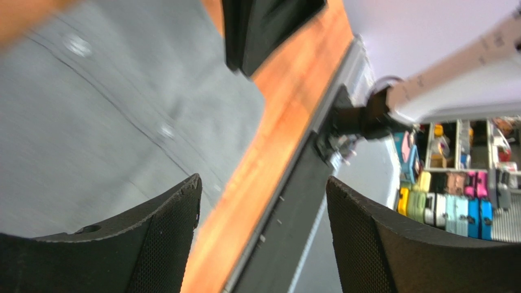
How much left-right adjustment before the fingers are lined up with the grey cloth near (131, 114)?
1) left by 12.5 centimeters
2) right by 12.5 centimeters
1
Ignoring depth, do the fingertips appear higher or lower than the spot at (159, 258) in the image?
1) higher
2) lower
1
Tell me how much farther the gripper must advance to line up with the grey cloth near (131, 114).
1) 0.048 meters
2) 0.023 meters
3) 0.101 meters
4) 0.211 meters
3
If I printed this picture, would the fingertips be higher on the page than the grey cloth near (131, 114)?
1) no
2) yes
1
